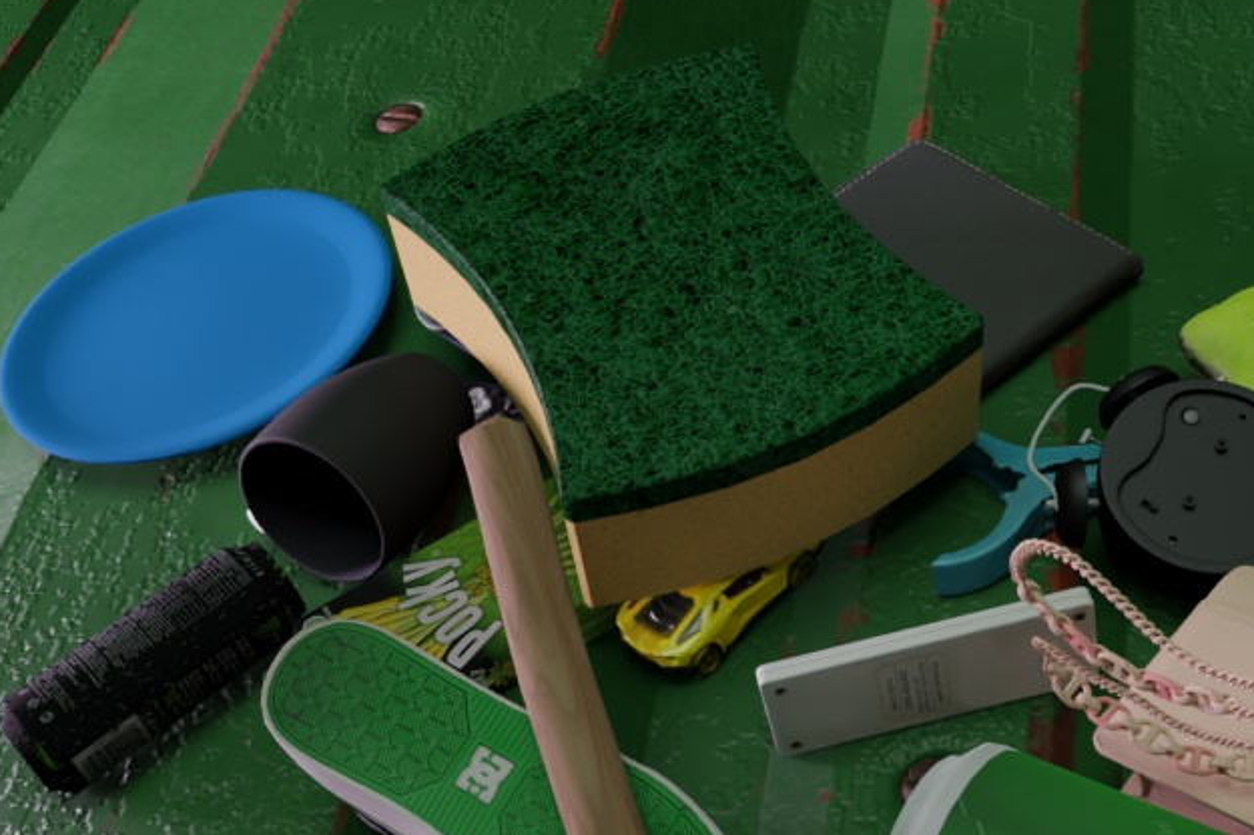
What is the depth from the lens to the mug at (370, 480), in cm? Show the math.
Opposite edges: (273, 546), (462, 376)
True size parallel to the image plane ≈ 12.3 cm
Apparent size = √((462 - 273)² + (546 - 376)²) = 254 px
Focal length ≈ 1840 px
Depth = focal length · true size / apparent size = 1840 · 12.3 / 254 = 89.1 cm
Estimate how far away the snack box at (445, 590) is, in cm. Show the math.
Opposite edges: (316, 611), (612, 616)
True size parallel to the image plane ≈ 13.4 cm
Apparent size = √((612 - 316)² + (616 - 611)²) = 296 px
Depth = focal length · true size / apparent size = 1840 · 13.4 / 296 = 83.3 cm
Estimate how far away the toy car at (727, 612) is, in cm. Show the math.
Opposite edges: (615, 621), (813, 566)
True size parallel to the image plane ≈ 9.1 cm
Apparent size = √((813 - 615)² + (621 - 566)²) = 205 px
Depth = focal length · true size / apparent size = 1840 · 9.1 / 205 = 81.7 cm
